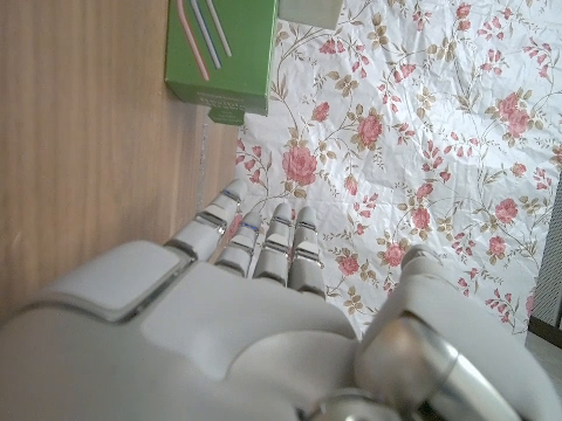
How far off is point <295, 103> from whoever took this picture?
I'd estimate 58.1 cm.
What's the camera depth reading for point <379, 244>?
Approximately 61.4 cm.
how far away is point <537, 323> from the camera in this shot
That's 120.7 cm.
Farther one, point <118, 88> or point <518, 150>?
Point <518, 150>, it's more distant.
Need to know the nearer one: point <117, 108> or point <561, 368>.
The closer one is point <117, 108>.
